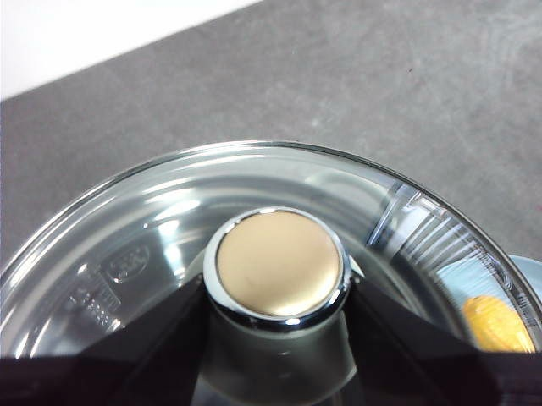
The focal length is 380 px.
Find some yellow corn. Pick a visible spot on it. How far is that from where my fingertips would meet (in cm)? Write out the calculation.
Where the fingertips would meet: at (277, 280), depth ~ 13.3 cm
Yellow corn: at (495, 321), depth ~ 16.4 cm
Forward = object depth - fingertip depth = 16.4 - 13.3 = 3.1 cm
Right of the fingertips ~ 9.3 cm
Down from the fingertips ~ 2.3 cm
Straight-line distance = sqrt(forward**2 + right**2 + down**2) = sqrt(3.1**2 + 9.3**2 + 2.3**2) = 10.1 cm
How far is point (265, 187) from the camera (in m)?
0.211
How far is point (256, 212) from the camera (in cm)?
11.8
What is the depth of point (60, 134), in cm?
45.8
